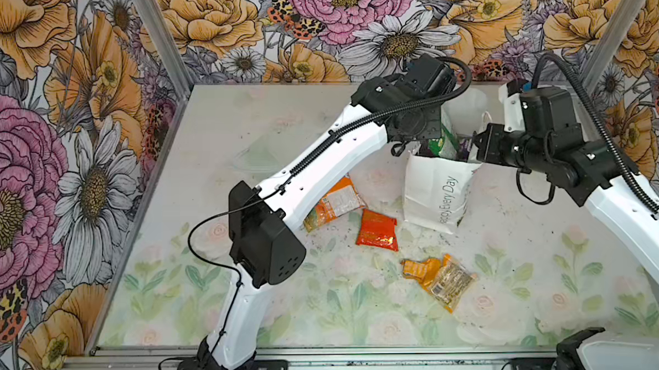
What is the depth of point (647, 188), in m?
0.496
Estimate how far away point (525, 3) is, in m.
1.071
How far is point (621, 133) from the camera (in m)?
1.123
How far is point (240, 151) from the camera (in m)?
1.080
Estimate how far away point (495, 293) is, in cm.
86.2
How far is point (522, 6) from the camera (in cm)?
107.9
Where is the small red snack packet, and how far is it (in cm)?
(374, 229), 92.3 cm
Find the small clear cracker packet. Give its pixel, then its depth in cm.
(451, 281), 85.7 cm
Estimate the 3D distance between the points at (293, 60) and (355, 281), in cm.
63.2
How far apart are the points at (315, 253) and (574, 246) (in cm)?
56.7
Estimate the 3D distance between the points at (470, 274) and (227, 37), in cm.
84.3
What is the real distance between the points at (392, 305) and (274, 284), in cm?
37.1
